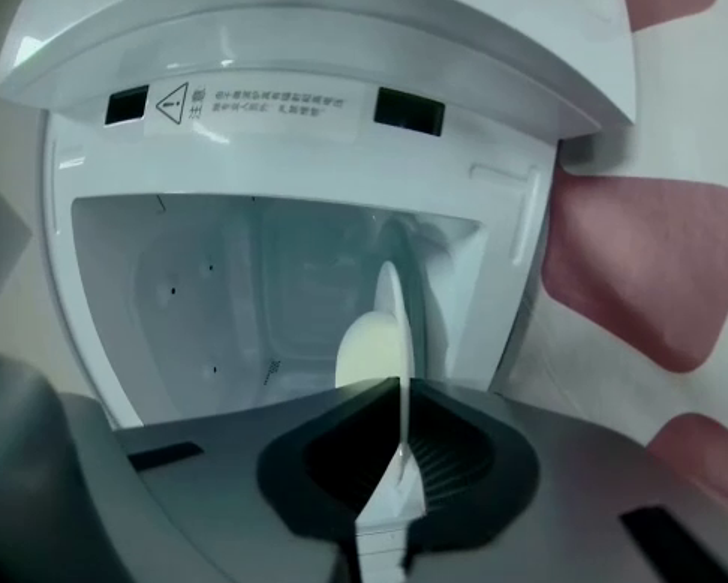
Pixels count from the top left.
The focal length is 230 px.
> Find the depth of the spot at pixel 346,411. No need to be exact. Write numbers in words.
Seventy-nine millimetres
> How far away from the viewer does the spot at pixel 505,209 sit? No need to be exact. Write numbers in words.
Seventy-two millimetres
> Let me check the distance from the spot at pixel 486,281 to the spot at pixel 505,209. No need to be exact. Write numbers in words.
Thirty millimetres
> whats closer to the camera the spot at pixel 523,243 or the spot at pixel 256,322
The spot at pixel 523,243
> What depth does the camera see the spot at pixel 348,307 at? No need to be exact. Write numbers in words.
Three hundred seventy-nine millimetres
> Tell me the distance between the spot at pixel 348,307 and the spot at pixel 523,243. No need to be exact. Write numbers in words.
Three hundred eighteen millimetres
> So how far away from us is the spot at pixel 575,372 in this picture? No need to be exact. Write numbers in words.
Seventy-one millimetres
